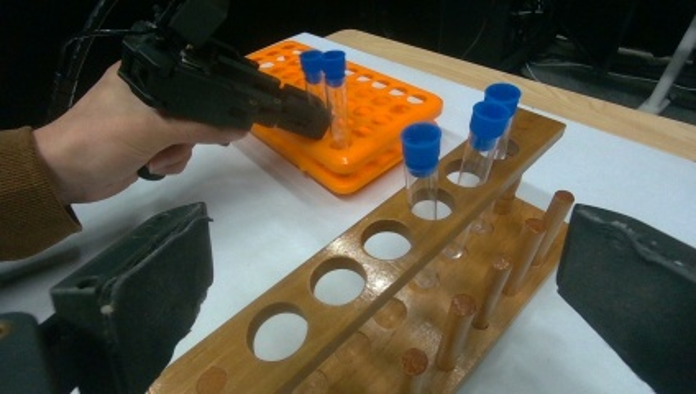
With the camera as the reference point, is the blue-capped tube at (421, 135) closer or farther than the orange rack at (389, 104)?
closer
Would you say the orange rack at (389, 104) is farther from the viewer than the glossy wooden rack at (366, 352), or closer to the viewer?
farther
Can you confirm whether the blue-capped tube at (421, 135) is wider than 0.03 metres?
No
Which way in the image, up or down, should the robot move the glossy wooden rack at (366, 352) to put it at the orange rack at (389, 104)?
up
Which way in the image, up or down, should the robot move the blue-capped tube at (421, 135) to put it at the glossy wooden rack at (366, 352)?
down
